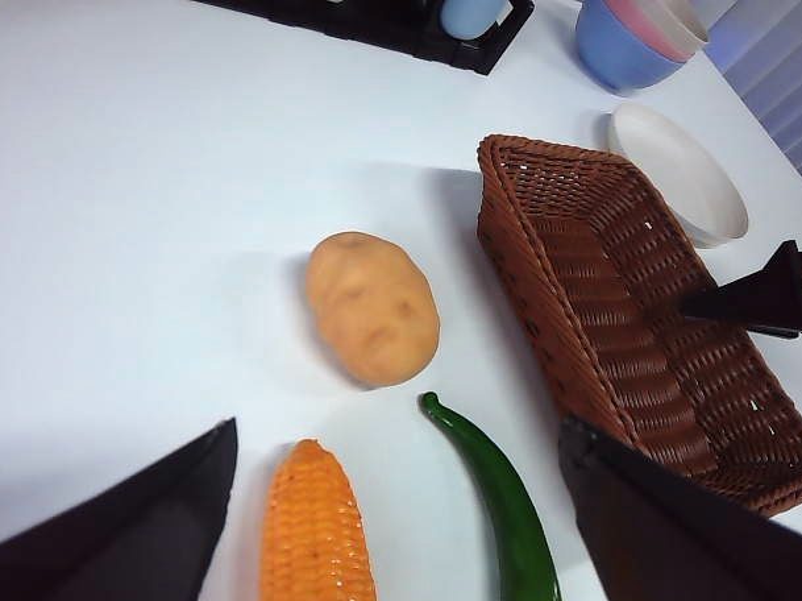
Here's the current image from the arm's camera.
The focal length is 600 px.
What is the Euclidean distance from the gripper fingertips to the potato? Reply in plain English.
17.3 centimeters, roughly.
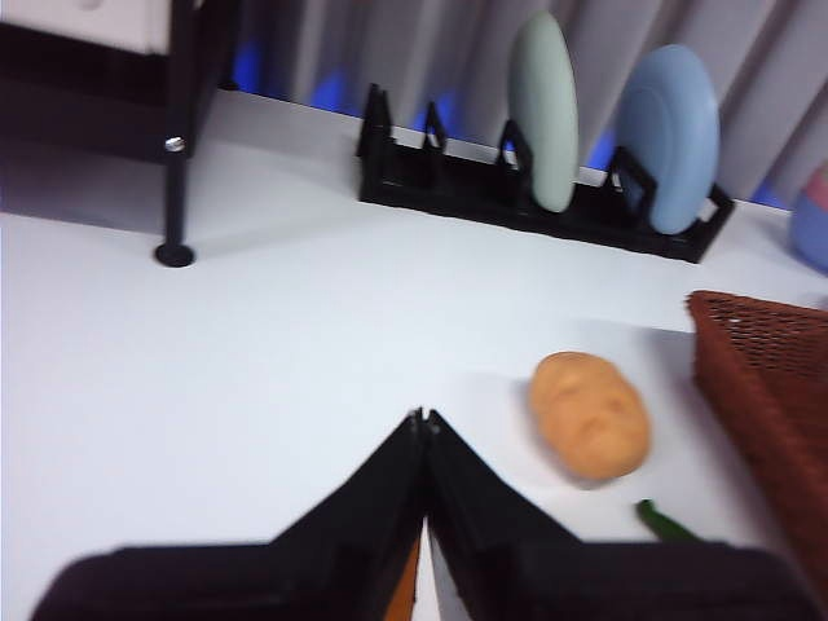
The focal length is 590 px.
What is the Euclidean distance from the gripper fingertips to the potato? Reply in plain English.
23.2 centimeters, roughly.
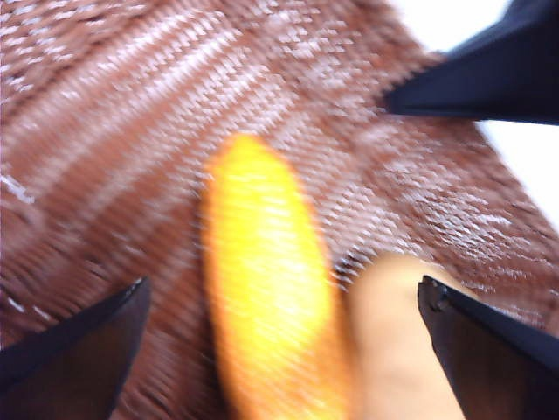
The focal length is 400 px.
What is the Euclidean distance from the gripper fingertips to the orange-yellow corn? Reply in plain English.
5.0 centimeters, roughly.
